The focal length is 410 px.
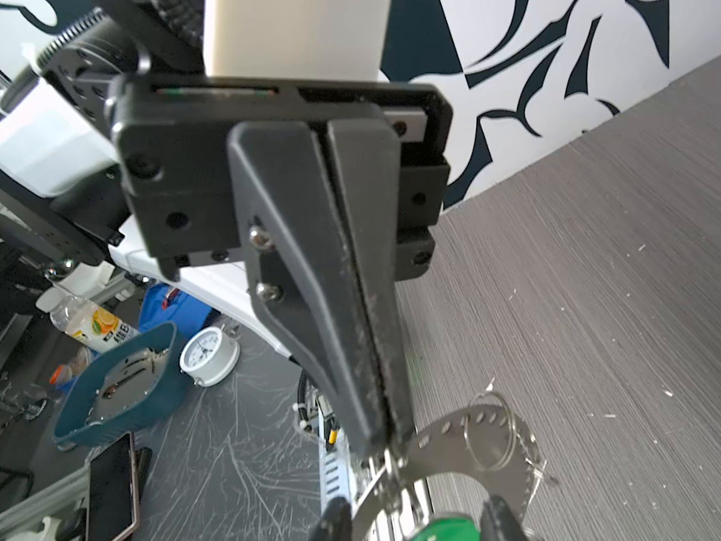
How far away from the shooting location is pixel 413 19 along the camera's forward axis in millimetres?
578

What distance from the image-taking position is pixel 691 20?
0.599 meters

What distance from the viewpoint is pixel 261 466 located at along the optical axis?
560 millimetres

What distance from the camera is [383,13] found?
0.124 meters

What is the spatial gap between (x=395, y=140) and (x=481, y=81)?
60.6cm

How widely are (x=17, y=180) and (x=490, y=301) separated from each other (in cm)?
48.4

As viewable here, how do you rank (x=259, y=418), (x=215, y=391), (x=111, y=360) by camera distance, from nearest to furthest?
(x=259, y=418) < (x=215, y=391) < (x=111, y=360)

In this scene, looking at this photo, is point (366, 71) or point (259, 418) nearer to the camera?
point (366, 71)

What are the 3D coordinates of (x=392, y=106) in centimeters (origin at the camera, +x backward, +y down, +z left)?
(-14.1, -5.2, -1.2)

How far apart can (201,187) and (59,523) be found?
0.792 meters

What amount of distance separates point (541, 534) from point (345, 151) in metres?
0.382

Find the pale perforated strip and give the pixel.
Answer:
[467, 438]

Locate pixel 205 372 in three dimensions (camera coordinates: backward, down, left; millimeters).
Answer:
(-698, 156, 244)

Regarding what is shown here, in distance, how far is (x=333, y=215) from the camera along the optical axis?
4.03 inches

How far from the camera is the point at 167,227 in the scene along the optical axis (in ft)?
0.440

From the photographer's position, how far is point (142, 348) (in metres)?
0.825

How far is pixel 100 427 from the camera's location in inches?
28.13

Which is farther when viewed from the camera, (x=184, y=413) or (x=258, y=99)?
(x=184, y=413)
